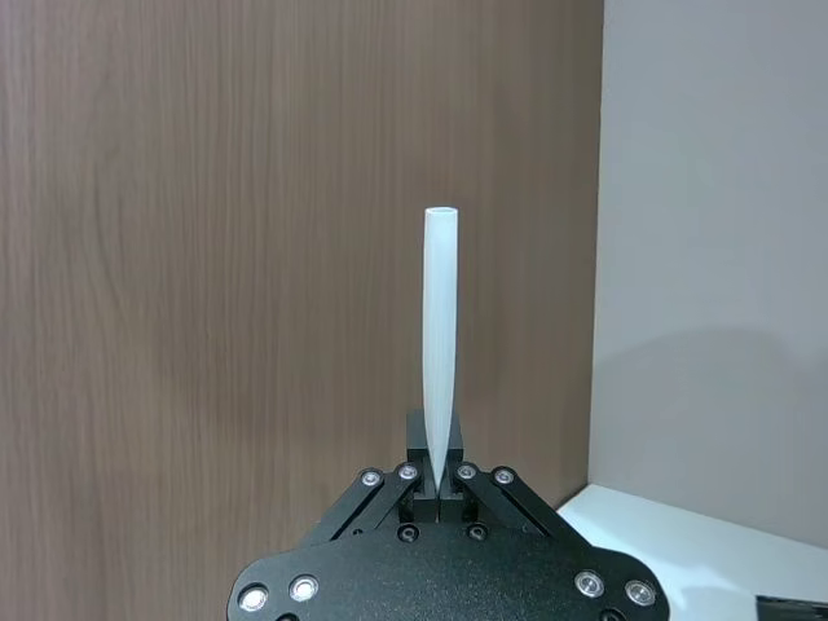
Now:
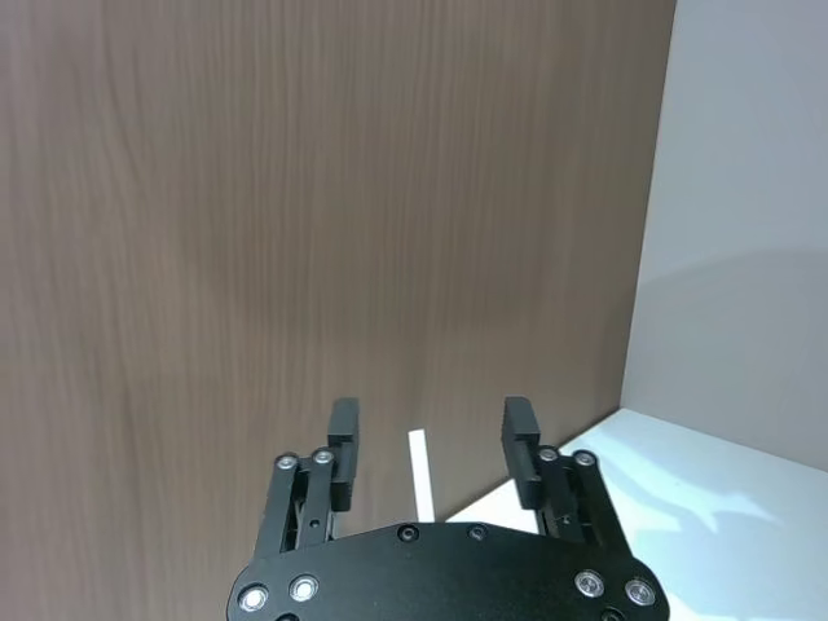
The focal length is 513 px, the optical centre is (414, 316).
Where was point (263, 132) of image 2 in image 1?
[233, 261]
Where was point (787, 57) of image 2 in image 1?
[696, 162]
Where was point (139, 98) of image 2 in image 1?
[122, 243]
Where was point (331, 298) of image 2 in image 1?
[298, 404]
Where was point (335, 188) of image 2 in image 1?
[299, 304]
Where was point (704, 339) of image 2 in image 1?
[659, 412]
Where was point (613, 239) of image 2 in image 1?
[565, 324]
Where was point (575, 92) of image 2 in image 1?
[515, 199]
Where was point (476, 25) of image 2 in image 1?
[422, 153]
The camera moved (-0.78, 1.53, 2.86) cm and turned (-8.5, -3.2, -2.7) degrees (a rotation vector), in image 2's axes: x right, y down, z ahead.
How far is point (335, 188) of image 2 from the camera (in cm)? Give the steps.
In image 1: (299, 304)
Lens distortion: small
Without the rotation = (299, 304) rotated by (8.5, 3.2, 2.7) degrees = (330, 223)
Disparity in y = 223 - 188 = 35 px
Pixels from centre = 223 - 316 = -93 px
Depth = (focal length * move down - pixels from centre * move ahead) / disparity = (513 * 1.53 - (-93) * 2.86) / 35 = (784.89 - (-265.98)) / 35 = 1050.87 / 35 = 30.0 cm
